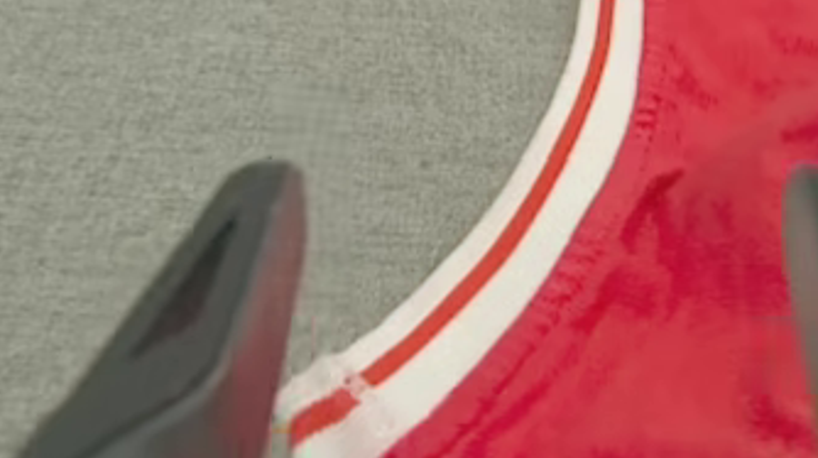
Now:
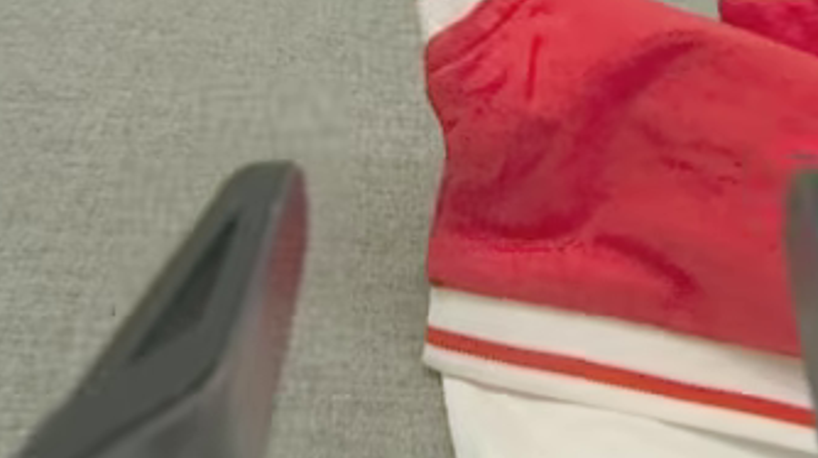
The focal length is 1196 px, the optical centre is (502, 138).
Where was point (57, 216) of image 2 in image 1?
[12, 59]
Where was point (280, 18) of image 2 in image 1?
out of view
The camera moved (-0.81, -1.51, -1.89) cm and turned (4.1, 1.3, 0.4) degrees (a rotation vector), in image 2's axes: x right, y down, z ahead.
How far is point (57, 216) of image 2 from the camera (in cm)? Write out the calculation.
In image 1: (12, 59)
Lens distortion: small
With the camera's turn undone = (12, 59) rotated by (-4.1, -1.3, -0.4) degrees = (-19, 148)
Parallax in x = -19 - 57 = -76 px
Pixels from centre = -19 - 502 = -521 px
Depth = (focal length * move right - pixels from centre * move ahead) / parallax = (1196 * (-0.81) - (-521) * (-1.89)) / (-76) = (-968.76 - 984.69) / (-76) = -1953.45 / (-76) = 25.7 cm
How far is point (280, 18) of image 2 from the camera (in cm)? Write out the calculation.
In image 1: out of view, so can't triangulate
Estimated depth: about 33.5 cm
